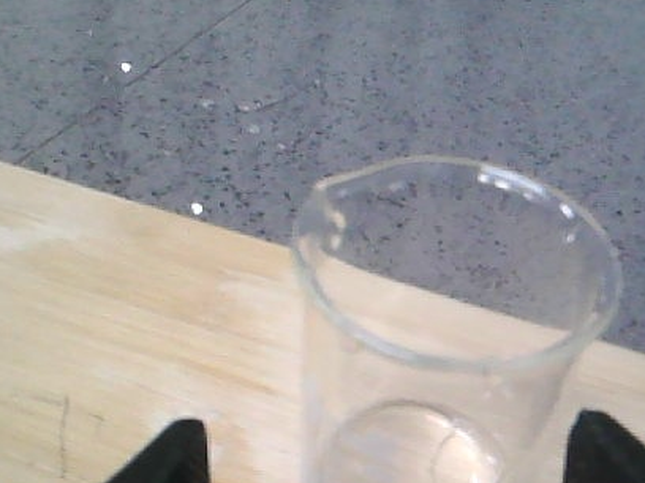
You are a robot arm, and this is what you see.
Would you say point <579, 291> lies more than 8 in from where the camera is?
No.
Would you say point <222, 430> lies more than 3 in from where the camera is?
Yes.
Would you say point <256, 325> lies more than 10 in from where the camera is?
No.
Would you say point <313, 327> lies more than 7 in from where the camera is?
No.
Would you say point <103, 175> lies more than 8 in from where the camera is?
Yes.
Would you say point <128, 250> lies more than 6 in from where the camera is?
Yes.
